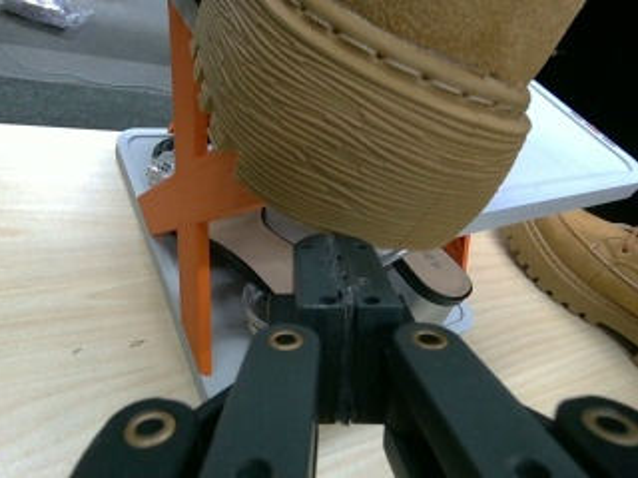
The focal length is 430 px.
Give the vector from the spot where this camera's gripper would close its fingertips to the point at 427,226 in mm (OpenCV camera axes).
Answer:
(34, -12, 35)

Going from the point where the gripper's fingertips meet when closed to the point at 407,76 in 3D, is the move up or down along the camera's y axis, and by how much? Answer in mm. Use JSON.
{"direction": "up", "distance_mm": 53}

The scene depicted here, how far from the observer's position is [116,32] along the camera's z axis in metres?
1.617

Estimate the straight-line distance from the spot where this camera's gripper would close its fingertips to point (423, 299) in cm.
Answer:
20.3

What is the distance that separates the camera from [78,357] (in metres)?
0.236

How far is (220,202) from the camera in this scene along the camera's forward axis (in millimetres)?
202

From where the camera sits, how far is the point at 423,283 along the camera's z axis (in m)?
0.297

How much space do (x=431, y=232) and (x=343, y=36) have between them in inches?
2.76

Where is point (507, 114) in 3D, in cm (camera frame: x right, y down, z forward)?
(5.6, -3.7, 13.2)

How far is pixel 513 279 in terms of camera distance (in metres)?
0.451

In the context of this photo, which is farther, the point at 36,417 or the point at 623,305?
the point at 623,305

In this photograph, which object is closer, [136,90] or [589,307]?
[589,307]

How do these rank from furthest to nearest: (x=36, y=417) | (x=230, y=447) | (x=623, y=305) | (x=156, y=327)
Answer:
(x=623, y=305), (x=156, y=327), (x=36, y=417), (x=230, y=447)

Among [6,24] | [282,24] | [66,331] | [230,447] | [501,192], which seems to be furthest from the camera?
[6,24]

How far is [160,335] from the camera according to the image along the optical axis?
0.265 meters

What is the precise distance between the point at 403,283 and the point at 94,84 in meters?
1.427

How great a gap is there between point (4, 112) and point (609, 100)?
5.138 ft

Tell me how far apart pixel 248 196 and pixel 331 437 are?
0.547 feet

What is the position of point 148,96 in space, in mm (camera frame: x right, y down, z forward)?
(-583, -487, 1440)

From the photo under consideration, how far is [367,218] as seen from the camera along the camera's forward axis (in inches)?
5.69

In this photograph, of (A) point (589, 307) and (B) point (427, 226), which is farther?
(A) point (589, 307)

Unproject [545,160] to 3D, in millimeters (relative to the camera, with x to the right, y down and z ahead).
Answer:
(116, -40, 228)

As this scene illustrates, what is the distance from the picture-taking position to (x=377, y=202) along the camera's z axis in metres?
0.140

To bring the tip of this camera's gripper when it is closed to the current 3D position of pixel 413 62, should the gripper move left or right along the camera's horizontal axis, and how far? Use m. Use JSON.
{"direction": "right", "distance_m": 0.023}

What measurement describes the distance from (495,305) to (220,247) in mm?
271

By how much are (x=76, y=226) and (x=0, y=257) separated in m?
0.050

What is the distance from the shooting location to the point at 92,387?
0.229 meters
